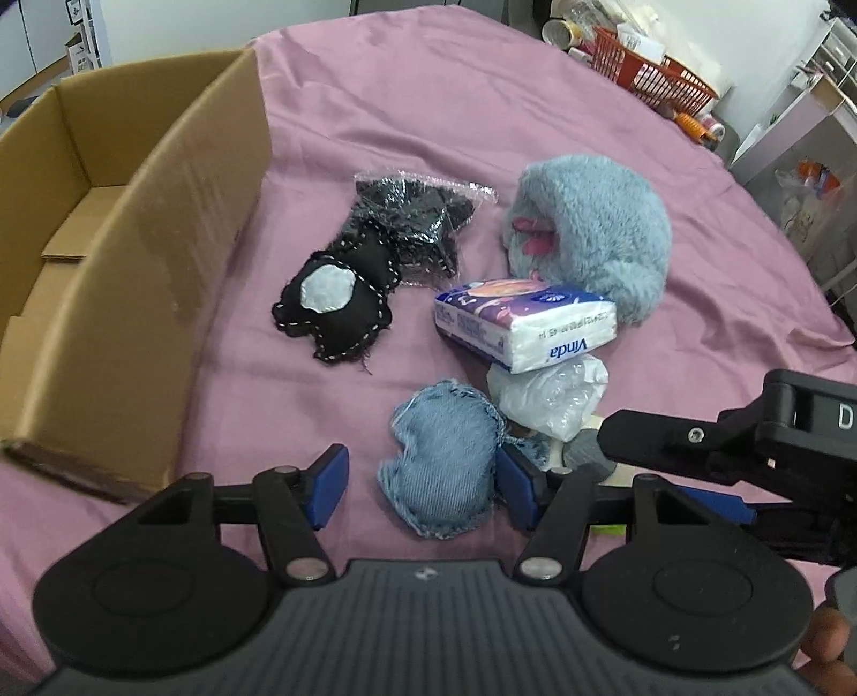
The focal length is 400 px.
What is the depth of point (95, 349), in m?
0.078
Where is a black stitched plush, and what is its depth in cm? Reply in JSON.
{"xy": [335, 308], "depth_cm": 16.6}
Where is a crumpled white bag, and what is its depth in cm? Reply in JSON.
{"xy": [552, 396], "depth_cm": 13.8}
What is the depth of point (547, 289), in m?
0.158
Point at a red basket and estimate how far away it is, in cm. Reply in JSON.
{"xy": [654, 75], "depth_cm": 36.6}
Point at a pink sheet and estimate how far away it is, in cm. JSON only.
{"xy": [429, 97], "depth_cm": 27.8}
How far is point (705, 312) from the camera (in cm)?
21.2
